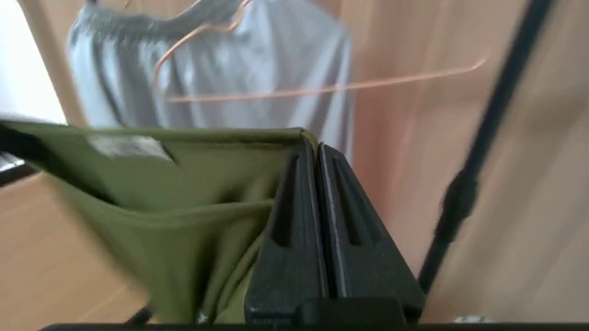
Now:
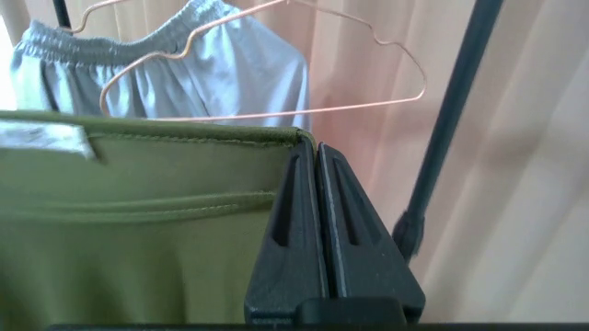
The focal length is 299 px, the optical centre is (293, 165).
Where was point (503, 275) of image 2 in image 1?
[543, 243]
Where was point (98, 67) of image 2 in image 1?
[141, 43]
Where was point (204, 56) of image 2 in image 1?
[240, 31]
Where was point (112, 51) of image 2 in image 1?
[153, 27]
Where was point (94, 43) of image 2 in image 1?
[136, 20]
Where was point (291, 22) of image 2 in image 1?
out of view
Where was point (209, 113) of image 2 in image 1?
[245, 89]
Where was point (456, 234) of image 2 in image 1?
[493, 204]
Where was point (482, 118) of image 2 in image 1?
[524, 82]
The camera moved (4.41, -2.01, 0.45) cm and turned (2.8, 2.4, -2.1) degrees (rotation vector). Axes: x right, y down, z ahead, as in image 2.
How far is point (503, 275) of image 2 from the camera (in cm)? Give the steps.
Match in image 1: (543, 243)
Lens distortion: small
Corrected for the turn = (543, 243) rotated by (-2.8, -2.4, 2.1) degrees = (523, 265)
Parallax in x = 523 - 503 = 20 px
Pixels from centre = 523 - 293 = 230 px
Depth = (focal length * move right - pixels from centre * move ahead) / parallax = (299 * 4.41 - 230 * 0.45) / 20 = (1318.59 - 103.5) / 20 = 1215.09 / 20 = 60.8 cm
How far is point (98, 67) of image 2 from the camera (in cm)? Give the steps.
Match in image 1: (141, 43)
Lens distortion: small
Corrected for the turn = (141, 43) rotated by (-2.8, -2.4, 2.1) degrees = (132, 52)
Parallax in x = 132 - 98 = 34 px
Pixels from centre = 132 - 293 = -161 px
Depth = (focal length * move right - pixels from centre * move ahead) / parallax = (299 * 4.41 - (-161) * 0.45) / 34 = (1318.59 - (-72.45)) / 34 = 1391.04 / 34 = 40.9 cm
